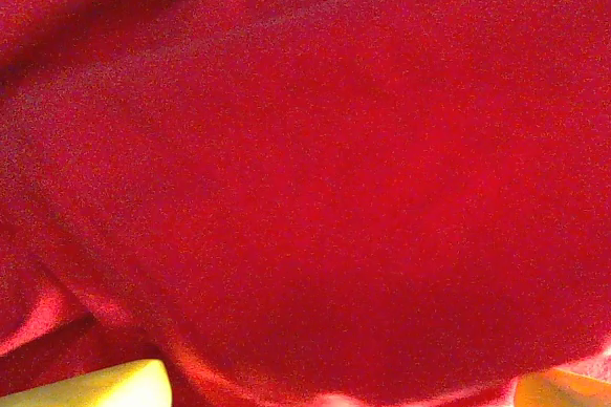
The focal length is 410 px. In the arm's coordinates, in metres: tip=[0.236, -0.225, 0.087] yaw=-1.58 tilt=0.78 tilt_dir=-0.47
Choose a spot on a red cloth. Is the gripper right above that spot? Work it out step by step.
Red cloth: at (385, 197)
Where the gripper would land: (340, 386)
Offset right in the picture ≈ 0.003 m
Offset up in the picture ≈ 0.041 m
Picture right, in the arm's axes = (cos(yaw), sin(yaw)) = (cos(-1.58), sin(-1.58)) = (-0.009, -1.000)
Picture up, in the arm's axes = (-sin(yaw), cos(yaw)) = (1.000, -0.009)
Move = offset right * picture right + offset up * picture up = 0.003 * (-0.009, -1.000) + 0.041 * (1.000, -0.009) = (0.041, -0.003) m
New position = tip + move = (0.236, -0.225) + (0.041, -0.003) = (0.277, -0.228) m
Length of the move = sqrt(0.041^2 + (-0.003)^2) = 0.041 m
Lined up (within 0.02 m)? 0.041 >= 0.02, so no
